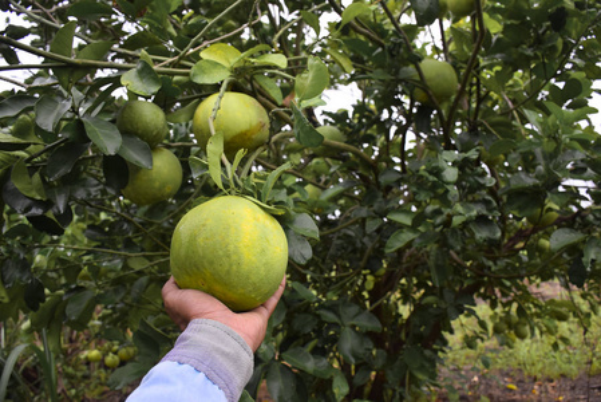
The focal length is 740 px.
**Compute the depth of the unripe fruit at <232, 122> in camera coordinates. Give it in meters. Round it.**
1.12 meters.

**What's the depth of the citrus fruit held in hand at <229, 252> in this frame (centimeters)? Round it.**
91 centimeters.

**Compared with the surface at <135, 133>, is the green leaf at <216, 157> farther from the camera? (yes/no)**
No.

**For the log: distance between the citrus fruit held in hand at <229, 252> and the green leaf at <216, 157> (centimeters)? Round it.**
12 centimeters.

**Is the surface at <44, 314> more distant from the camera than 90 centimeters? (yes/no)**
Yes.

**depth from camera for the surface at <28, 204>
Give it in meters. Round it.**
1.14 meters.

